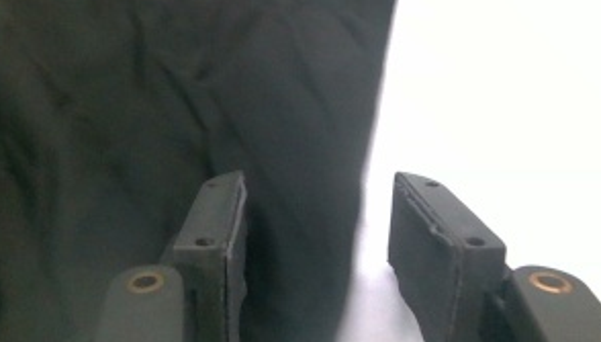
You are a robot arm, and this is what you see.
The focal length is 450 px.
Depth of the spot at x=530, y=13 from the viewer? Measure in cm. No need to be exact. I'd estimate 17 cm.
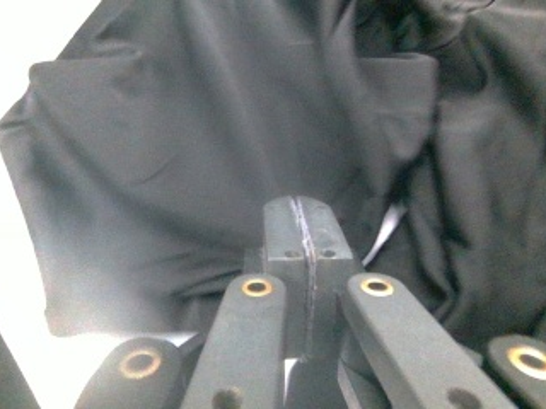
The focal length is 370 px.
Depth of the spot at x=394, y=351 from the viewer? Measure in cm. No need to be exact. I'd estimate 6 cm.
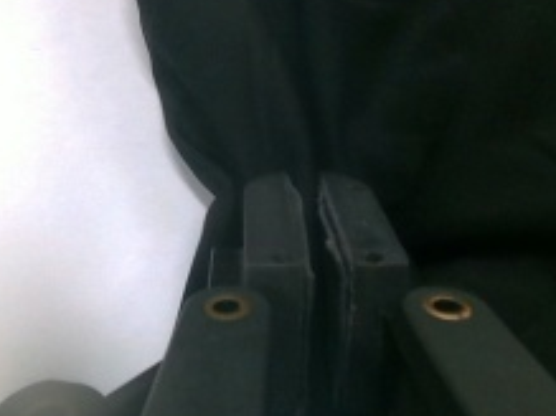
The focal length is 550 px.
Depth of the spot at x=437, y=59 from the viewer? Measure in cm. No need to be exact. I'd estimate 15 cm.
